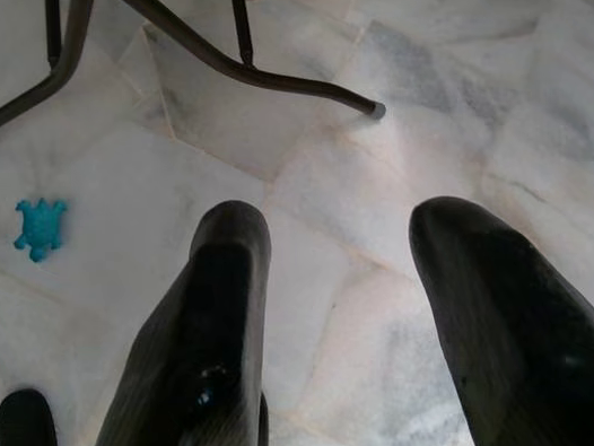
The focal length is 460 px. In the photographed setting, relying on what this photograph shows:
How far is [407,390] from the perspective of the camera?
0.649 metres

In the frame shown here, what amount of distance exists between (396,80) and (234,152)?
29.8 centimetres

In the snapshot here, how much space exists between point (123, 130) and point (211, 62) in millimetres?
245

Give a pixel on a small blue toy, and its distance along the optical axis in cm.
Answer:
[41, 227], 63.6 cm

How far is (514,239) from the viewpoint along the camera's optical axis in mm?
77

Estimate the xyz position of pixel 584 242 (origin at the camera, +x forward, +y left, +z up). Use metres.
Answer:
(0.721, -0.443, -0.029)

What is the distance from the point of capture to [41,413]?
0.599 m

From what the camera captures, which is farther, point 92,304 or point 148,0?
point 92,304

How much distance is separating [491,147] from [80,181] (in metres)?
0.647

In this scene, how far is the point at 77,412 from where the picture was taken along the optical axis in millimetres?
613

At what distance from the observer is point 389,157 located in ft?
2.365

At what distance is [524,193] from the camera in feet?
2.396

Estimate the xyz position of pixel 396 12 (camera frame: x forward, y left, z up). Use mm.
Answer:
(795, -175, 368)

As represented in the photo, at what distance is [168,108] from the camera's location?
710 millimetres

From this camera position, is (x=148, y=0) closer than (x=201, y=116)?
Yes

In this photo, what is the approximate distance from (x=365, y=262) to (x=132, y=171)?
377 millimetres

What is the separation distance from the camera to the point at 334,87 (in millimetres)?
645

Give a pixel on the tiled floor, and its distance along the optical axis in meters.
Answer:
(459,79), 0.771 meters

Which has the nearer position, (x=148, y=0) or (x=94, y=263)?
(x=148, y=0)
